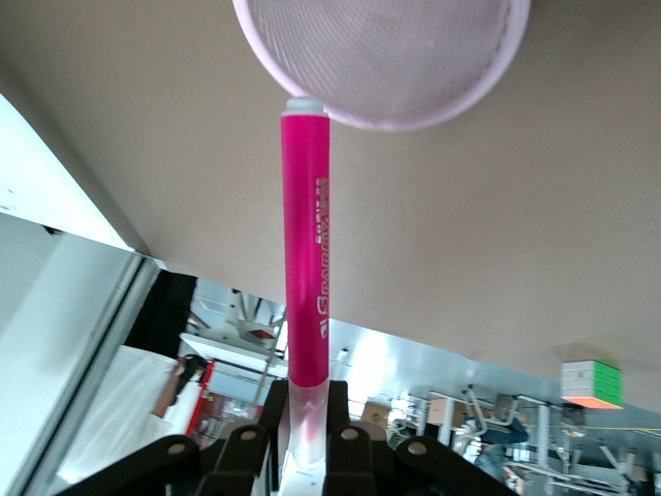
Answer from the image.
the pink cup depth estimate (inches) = 6.4
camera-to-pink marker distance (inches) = 4.8
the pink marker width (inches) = 0.5
